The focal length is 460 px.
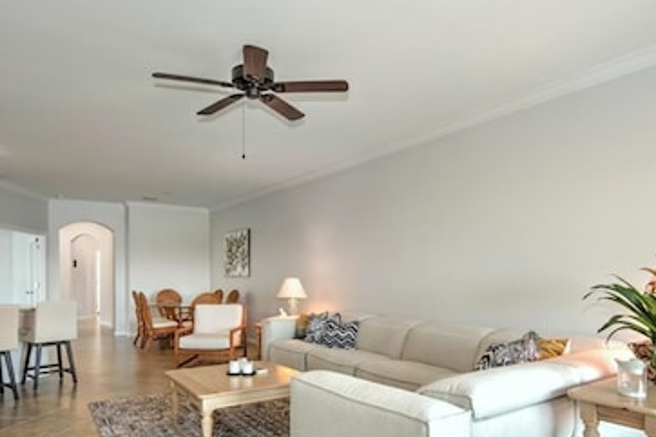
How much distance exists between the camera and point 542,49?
3.15 meters

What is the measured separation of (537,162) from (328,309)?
3216 millimetres

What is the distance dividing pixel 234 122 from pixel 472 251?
8.17ft

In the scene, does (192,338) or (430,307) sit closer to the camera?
(430,307)

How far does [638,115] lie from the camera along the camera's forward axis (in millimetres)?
3224

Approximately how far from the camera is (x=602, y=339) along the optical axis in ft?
10.2

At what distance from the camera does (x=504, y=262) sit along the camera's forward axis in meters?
3.90

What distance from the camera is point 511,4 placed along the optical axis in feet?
8.69

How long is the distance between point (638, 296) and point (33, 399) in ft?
15.8

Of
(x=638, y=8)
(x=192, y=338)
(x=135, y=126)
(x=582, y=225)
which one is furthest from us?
(x=192, y=338)

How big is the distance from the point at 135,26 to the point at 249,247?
547 cm

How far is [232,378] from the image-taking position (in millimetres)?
3249

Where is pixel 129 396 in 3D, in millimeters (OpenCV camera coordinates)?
(-1925, 1740, 4246)

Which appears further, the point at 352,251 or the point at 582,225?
the point at 352,251

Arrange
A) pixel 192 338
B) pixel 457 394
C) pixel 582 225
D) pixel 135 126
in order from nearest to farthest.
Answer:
pixel 457 394, pixel 582 225, pixel 135 126, pixel 192 338

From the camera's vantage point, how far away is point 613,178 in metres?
3.30

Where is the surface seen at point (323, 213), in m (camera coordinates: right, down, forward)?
(-0.07, -0.02, 6.25)

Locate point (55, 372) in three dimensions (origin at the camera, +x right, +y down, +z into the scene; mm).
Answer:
(-3160, 1806, 5086)

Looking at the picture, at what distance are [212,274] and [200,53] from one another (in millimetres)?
6824

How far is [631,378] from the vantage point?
1888 mm

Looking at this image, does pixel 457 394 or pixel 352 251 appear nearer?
pixel 457 394

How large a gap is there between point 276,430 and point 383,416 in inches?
74.3

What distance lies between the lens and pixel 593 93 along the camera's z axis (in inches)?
137
